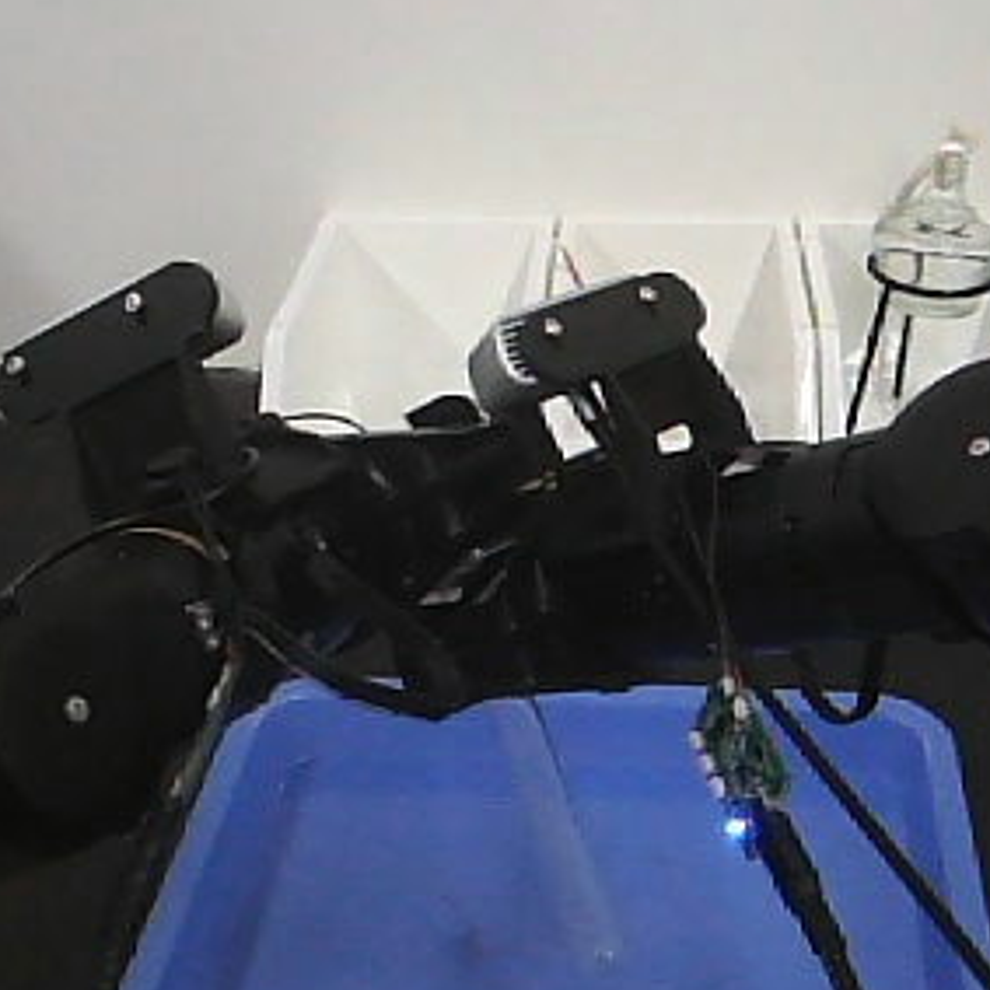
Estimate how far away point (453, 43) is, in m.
1.09
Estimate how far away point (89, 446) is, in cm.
47.9
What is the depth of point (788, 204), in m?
1.13
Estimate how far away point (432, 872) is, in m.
0.74
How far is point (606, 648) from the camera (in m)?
0.52
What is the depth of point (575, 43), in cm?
109.2
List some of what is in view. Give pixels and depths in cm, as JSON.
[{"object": "glass flask", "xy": [939, 253], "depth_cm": 102.7}]
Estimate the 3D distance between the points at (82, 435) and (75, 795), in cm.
14.7
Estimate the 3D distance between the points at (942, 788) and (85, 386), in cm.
43.8
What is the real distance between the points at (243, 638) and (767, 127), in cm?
74.7
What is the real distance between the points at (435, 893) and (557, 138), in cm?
53.6
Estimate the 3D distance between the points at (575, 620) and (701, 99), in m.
0.64
